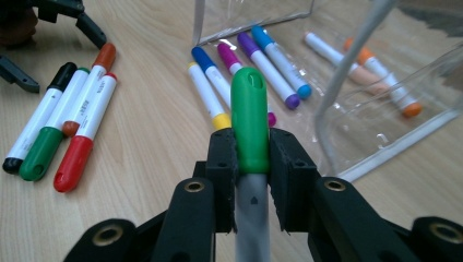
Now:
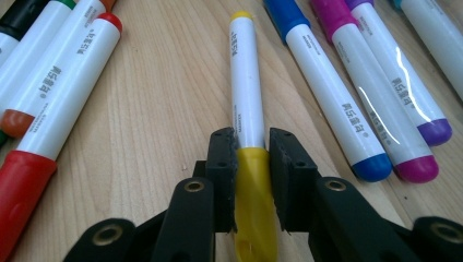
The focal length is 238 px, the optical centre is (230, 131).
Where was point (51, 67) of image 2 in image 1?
[84, 100]
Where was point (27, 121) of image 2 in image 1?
[76, 126]
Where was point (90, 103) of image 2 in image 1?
[104, 117]
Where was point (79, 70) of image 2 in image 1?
[99, 100]
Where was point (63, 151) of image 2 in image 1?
[94, 140]
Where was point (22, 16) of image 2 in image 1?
[62, 79]
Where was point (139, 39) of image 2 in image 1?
[126, 84]
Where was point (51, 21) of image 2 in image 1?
[79, 79]
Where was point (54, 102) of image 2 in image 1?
[89, 114]
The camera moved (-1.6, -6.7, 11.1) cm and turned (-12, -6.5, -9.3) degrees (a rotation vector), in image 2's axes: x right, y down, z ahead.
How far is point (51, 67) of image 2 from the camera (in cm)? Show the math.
In image 1: (84, 100)
Lens distortion: small
Without the rotation = (84, 100) rotated by (12, 6.5, 9.3) degrees = (122, 29)
Disparity in x = 122 - 51 = 71 px
Pixels from centre = 122 - 230 = -108 px
Depth = (focal length * move right - pixels from centre * move ahead) / disparity = (238 * (-1.6) - (-108) * 11.1) / 71 = (-380.8 - (-1198.8)) / 71 = 818 / 71 = 11.5 cm
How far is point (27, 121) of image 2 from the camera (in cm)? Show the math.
In image 1: (76, 126)
Lens distortion: small
Without the rotation = (76, 126) rotated by (12, 6.5, 9.3) degrees = (114, 55)
Disparity in x = 114 - 27 = 87 px
Pixels from centre = 114 - 230 = -116 px
Depth = (focal length * move right - pixels from centre * move ahead) / disparity = (238 * (-1.6) - (-116) * 11.1) / 87 = (-380.8 - (-1287.6)) / 87 = 906.8 / 87 = 10.4 cm
